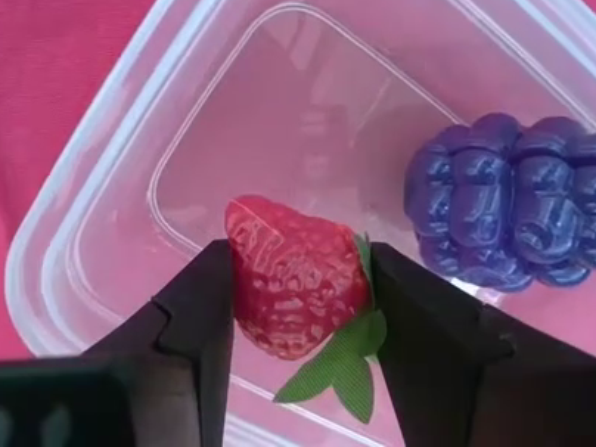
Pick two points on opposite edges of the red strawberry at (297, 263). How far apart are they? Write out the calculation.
True span ≈ 3.0 cm
Opposite edges: (292, 210), (307, 353)
Span in pixels = √((307 − 292)² + (353 − 210)²) = 144 px
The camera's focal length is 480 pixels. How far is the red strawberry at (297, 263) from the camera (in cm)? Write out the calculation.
Depth = focal length × true span / span in pixels = 480 × 3.0 / 144 = 10.0 cm
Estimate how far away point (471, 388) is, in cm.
6.0
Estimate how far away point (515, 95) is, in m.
0.145
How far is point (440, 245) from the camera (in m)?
0.126
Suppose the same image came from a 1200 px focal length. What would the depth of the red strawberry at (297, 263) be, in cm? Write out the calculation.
Depth = focal length × true span / span in pixels = 1200 × 3.0 / 144 = 25.0 cm
